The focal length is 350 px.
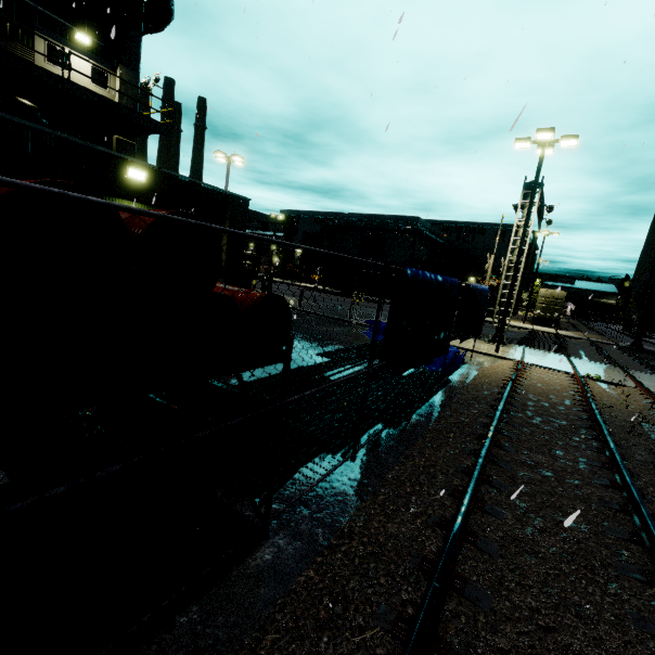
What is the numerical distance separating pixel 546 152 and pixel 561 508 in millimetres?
17166

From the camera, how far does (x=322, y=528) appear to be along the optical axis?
4.10 meters

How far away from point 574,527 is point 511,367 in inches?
423

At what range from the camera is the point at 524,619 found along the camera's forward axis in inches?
124

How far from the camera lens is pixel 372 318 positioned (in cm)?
2324

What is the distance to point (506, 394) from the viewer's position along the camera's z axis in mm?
9322

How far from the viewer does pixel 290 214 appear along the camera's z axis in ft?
172

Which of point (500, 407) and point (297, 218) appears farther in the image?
point (297, 218)

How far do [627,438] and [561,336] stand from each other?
26550 mm

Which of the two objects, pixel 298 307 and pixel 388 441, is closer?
pixel 388 441

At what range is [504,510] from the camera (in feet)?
15.3

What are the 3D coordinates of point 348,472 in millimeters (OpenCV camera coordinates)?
(321, 2203, 5317)

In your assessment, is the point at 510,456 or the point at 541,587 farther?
the point at 510,456

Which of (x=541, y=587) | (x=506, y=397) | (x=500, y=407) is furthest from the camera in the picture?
(x=506, y=397)

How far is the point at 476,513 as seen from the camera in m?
4.51

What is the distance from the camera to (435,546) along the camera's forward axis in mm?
3842

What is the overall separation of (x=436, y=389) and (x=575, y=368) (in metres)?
9.53

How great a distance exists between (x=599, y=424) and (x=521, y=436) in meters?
2.71

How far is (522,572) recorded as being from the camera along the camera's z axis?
12.1 ft

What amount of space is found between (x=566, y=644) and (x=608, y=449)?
539cm

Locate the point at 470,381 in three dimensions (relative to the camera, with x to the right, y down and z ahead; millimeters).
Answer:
(4690, 1748, 11409)

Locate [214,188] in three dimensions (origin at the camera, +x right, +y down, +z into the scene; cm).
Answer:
(-383, -472, 1170)

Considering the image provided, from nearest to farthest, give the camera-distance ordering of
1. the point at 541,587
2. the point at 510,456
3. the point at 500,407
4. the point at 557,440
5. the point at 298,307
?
the point at 541,587 < the point at 510,456 < the point at 557,440 < the point at 500,407 < the point at 298,307
